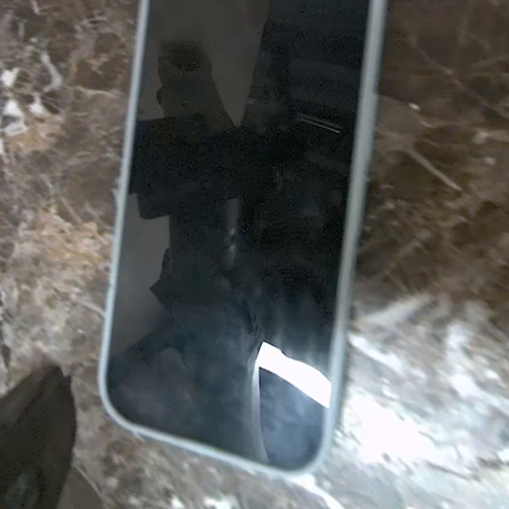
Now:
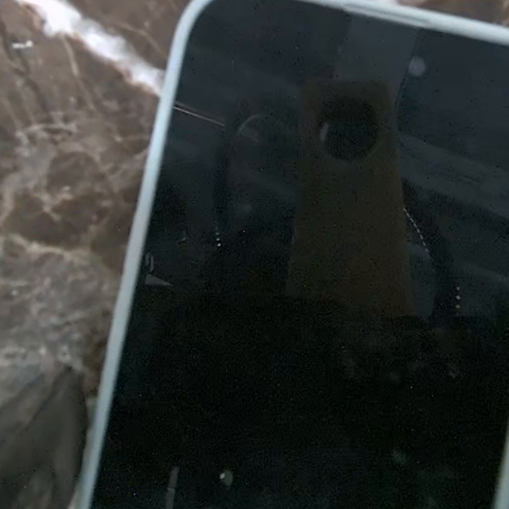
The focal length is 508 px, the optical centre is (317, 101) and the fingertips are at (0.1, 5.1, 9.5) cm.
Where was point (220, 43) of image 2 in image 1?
out of view
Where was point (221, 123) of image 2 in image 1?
out of view
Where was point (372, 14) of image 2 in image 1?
out of view
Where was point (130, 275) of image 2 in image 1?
[133, 102]
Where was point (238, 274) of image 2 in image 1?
[198, 90]
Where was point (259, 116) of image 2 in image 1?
out of view
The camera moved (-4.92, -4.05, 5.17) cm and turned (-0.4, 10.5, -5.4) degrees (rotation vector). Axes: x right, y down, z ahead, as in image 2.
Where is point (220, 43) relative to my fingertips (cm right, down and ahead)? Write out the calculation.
In image 1: out of view, so can't triangulate
Depth by eye ≈ 9.2 cm
Right of the camera = (x − centre x) × depth / focal length = (220 − 317) × 9.2 / 508 = -1.8 cm
Down from the camera = (y − centre y) × depth / focal length = (43 − 101) × 9.2 / 508 = -1.1 cm
From the fingertips = (right, down, depth) − fingertips = (-1.8, -1.1, 9.2) − (0.1, 5.1, 9.5) = (-1.9, -6.2, -0.3) cm
Between the fingers? no
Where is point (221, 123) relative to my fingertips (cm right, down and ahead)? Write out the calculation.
In image 1: out of view, so can't triangulate
Depth by eye ≈ 9.2 cm
Right of the camera = (x − centre x) × depth / focal length = (221 − 317) × 9.2 / 508 = -1.7 cm
Down from the camera = (y − centre y) × depth / focal length = (123 − 101) × 9.2 / 508 = 0.4 cm
From the fingertips = (right, down, depth) − fingertips = (-1.7, 0.4, 9.2) − (0.1, 5.1, 9.5) = (-1.8, -4.7, -0.3) cm
Between the fingers? no
